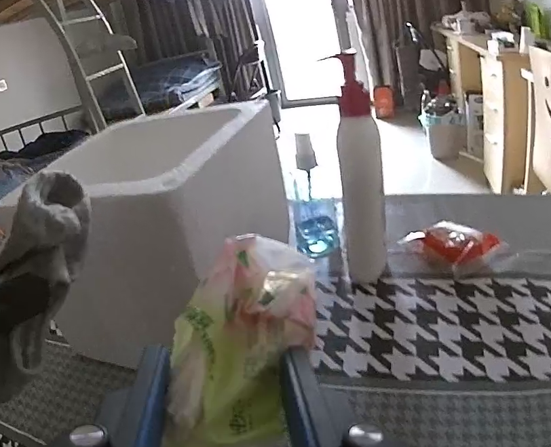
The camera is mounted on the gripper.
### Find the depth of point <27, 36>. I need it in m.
2.542 meters

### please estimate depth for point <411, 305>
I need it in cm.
33.7 centimeters

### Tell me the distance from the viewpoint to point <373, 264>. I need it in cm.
36.2 centimeters

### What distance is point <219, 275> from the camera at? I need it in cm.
12.6 centimeters

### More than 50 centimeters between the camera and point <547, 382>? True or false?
false

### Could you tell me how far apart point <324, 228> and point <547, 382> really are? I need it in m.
0.253 meters

